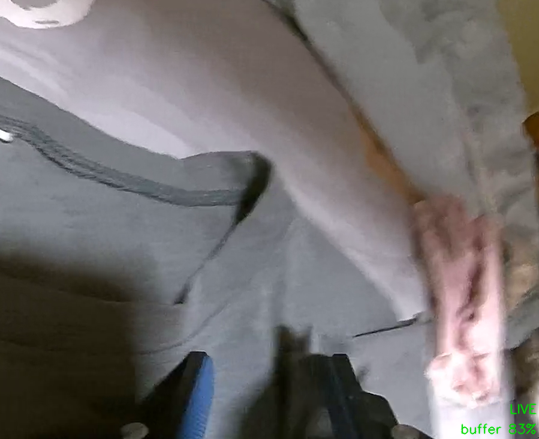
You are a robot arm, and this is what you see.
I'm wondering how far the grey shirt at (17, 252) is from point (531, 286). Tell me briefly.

Somewhere around 613 millimetres.

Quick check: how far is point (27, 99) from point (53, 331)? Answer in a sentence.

It comes to 79 millimetres.

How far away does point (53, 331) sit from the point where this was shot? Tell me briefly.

Maybe 81 millimetres.

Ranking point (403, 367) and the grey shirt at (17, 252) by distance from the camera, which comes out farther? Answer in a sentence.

I think point (403, 367).

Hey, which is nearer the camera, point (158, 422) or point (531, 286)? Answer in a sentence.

It looks like point (158, 422) is nearer.

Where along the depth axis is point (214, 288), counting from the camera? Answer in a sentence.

The depth is 127 millimetres.

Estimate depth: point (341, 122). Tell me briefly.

313 millimetres from the camera.

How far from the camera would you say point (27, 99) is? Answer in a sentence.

The depth is 102 millimetres.

